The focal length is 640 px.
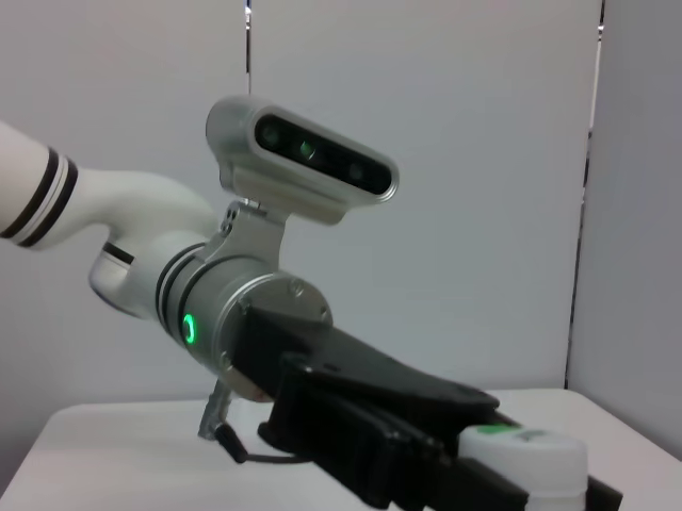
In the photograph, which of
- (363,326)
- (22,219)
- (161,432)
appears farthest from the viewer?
(363,326)

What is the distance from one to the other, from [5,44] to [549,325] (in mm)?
663

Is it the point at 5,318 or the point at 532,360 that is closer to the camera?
the point at 5,318

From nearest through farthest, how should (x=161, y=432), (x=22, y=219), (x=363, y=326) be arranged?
(x=22, y=219) → (x=161, y=432) → (x=363, y=326)

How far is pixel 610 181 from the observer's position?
0.73 m

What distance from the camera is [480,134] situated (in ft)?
2.39

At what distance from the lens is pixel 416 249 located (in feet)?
2.42

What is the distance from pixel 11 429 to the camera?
68.6 centimetres

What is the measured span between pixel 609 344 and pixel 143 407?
51.8 centimetres

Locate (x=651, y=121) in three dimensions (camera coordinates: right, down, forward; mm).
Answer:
(309, -138, 663)

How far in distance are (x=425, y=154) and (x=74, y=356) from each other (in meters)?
0.43

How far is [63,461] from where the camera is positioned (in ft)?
1.86

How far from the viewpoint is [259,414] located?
68.2 cm

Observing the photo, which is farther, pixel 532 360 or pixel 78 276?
pixel 532 360

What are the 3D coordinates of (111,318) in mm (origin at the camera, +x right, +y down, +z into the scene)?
(-249, 65, 683)

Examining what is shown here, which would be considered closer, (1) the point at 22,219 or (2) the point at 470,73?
(1) the point at 22,219

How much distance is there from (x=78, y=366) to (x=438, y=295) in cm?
40.3

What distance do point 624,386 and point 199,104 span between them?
21.52 inches

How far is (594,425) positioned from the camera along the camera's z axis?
69.8 centimetres

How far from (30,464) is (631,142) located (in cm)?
66.2

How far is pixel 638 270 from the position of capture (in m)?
0.69

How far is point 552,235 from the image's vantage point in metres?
0.77

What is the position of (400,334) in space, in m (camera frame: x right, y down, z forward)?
(0.061, 0.091, 0.755)
